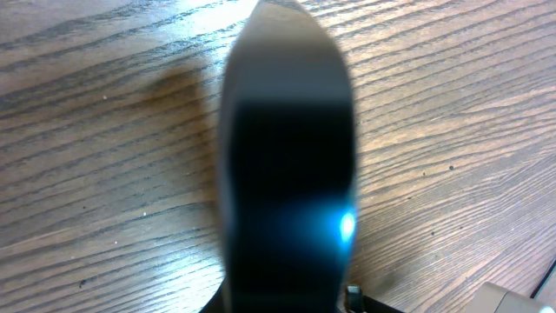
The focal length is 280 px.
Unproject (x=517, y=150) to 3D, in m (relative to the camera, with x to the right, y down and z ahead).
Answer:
(0.218, -0.006, 0.255)

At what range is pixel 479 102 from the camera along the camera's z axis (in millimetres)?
218

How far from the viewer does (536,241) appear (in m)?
0.313

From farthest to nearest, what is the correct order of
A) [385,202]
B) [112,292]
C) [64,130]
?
1. [385,202]
2. [112,292]
3. [64,130]

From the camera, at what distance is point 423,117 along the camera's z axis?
0.654 feet

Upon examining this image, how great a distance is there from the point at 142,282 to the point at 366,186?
0.148 meters

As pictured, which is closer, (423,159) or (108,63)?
(108,63)

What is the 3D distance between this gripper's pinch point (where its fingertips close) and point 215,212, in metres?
0.070

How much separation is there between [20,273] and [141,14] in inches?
5.05

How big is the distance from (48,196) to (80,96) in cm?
4.6

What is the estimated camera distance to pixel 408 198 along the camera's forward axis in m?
0.215

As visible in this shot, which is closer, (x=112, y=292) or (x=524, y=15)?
(x=112, y=292)

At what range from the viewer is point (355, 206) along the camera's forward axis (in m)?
0.196

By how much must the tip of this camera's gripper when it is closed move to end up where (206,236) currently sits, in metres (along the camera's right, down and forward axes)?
(-0.040, 0.011, 0.063)

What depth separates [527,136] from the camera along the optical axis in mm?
256

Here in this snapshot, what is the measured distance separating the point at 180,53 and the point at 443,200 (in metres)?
0.224

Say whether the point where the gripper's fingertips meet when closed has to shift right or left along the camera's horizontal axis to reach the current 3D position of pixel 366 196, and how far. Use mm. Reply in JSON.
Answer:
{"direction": "right", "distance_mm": 62}

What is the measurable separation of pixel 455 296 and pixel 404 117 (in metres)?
0.206

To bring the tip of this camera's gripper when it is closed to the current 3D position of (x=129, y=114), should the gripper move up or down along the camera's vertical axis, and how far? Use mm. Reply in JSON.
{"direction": "up", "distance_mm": 53}

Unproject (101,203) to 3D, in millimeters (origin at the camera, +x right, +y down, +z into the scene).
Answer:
(-84, 22, 133)

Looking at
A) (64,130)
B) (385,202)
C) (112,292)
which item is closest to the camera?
(64,130)

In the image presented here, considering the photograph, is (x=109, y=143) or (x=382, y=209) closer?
(x=109, y=143)

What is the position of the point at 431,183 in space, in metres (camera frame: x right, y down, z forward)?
(0.120, 0.020, 0.221)

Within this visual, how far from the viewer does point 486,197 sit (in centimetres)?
25.5

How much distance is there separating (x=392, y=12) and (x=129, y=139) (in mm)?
163

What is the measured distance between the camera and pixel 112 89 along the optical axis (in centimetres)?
12.3

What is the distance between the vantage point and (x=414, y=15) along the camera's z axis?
17.4 cm
